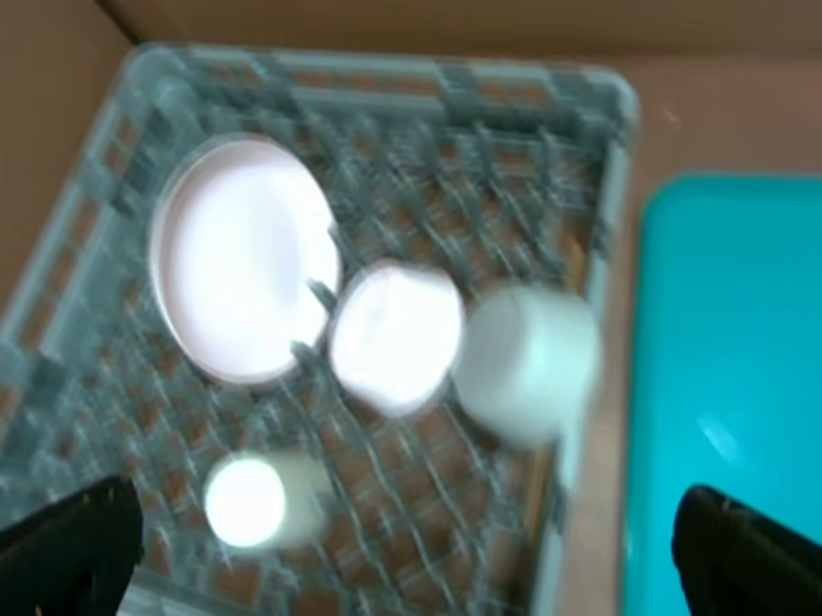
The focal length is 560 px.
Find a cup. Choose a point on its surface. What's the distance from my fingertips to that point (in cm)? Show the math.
Where the fingertips would meet: pixel (403, 505), depth: about 9.5 cm
Cup: pixel (528, 370), depth: about 35.2 cm
Ahead = object depth - fingertip depth = 35.2 - 9.5 = 25.7 cm
Right of the fingertips: about 7.6 cm
Down from the fingertips: about 0.5 cm
Total distance = sqrt(ahead^2 + right^2 + down^2) = sqrt(25.7^2 + 7.6^2 + 0.5^2) = 26.8 cm
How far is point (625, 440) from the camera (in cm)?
44.8
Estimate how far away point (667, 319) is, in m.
0.47
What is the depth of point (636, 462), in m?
0.43
